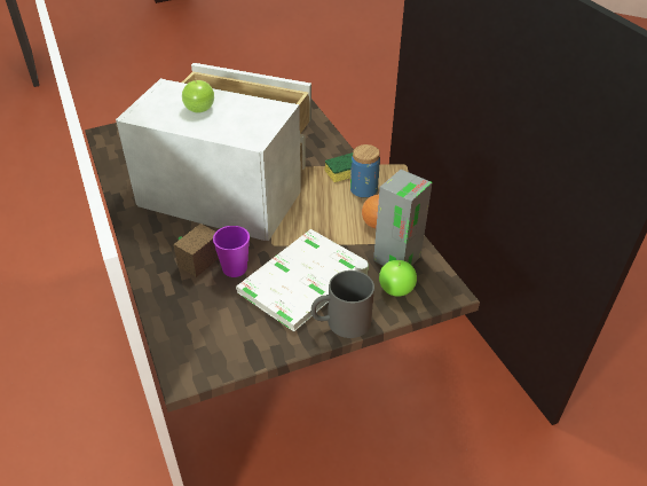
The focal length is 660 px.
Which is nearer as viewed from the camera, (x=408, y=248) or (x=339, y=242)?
(x=408, y=248)

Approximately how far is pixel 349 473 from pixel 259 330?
690 mm

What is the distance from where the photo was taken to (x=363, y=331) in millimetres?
1284

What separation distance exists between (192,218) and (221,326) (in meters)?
0.34

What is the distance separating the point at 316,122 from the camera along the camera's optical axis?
1.85 m

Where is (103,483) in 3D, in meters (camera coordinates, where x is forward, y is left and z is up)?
(1.734, 0.599, -0.656)

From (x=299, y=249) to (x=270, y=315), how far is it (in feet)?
0.60

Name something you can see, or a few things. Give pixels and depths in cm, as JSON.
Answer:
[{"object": "box", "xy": [401, 218], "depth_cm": 131.6}, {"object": "jar", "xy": [364, 171], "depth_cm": 154.3}, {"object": "mug", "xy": [348, 313], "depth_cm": 123.6}, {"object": "book", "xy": [297, 279], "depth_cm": 137.0}]

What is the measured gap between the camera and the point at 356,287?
4.274ft

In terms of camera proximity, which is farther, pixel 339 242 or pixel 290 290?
pixel 339 242

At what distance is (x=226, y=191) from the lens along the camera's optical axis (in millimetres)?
1431

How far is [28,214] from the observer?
2.56 meters

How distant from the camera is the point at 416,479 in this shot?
69.76 inches

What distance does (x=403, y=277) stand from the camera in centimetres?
132.2

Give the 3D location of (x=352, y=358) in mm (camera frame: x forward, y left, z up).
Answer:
(2065, -89, -360)

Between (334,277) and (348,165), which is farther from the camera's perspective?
(348,165)

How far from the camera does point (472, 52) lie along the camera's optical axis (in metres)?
1.78

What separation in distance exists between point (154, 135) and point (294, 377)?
0.93m
